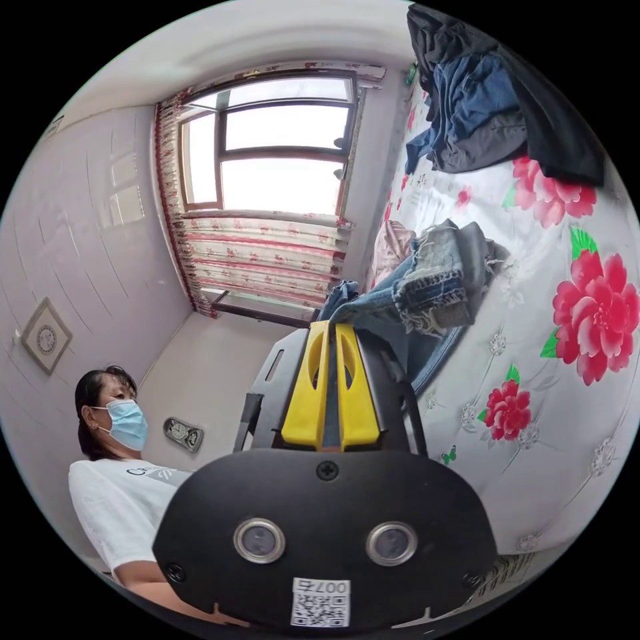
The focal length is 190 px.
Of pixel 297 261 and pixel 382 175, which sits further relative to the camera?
pixel 297 261

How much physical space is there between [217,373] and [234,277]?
1.56 metres

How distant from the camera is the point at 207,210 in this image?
230.5 centimetres

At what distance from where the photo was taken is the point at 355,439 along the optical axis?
0.06 m

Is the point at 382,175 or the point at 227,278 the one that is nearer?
the point at 382,175

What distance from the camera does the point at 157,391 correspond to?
7.665 feet

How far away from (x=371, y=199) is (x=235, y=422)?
339.3 centimetres

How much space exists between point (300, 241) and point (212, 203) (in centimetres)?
162.9

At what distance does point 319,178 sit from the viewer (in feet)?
6.45

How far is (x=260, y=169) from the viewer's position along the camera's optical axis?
76.94 inches

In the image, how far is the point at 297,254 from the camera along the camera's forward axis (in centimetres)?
242.6

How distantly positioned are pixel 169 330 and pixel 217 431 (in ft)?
6.77

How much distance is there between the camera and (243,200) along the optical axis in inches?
88.74

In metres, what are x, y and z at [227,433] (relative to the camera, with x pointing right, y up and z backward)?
(-1.324, -1.521, -2.203)

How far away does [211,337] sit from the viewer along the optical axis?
9.926 feet

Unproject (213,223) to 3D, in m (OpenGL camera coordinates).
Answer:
(-1.601, 1.511, -2.262)

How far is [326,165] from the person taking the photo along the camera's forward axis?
1.83m

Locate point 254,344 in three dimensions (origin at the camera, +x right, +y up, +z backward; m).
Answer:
(-1.130, -0.308, -3.033)

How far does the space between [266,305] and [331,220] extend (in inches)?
68.90

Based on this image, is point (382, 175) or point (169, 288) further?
point (169, 288)

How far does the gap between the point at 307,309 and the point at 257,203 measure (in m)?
1.81
